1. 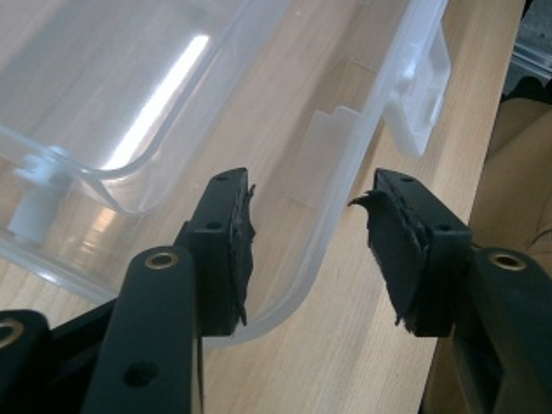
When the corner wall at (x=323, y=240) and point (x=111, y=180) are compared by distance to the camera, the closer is the corner wall at (x=323, y=240).
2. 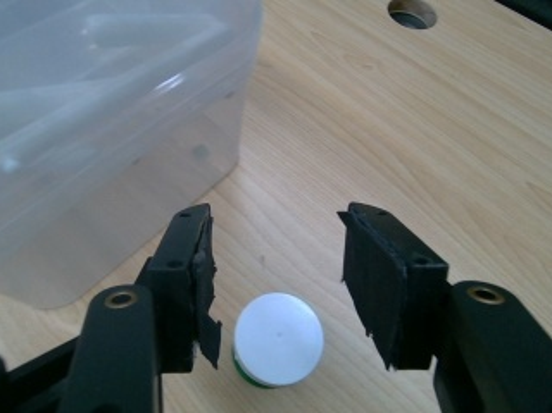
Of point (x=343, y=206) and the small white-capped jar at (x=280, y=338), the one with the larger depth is point (x=343, y=206).
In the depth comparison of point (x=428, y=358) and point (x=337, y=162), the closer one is point (x=428, y=358).
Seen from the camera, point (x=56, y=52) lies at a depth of 11.7 in.
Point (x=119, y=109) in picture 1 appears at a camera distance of 9.7 in.
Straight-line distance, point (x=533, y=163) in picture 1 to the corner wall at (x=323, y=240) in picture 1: 9.3 in.
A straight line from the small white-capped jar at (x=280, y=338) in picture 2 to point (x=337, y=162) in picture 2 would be 6.0 in long.
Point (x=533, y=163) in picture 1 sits 10.9 in from the camera.
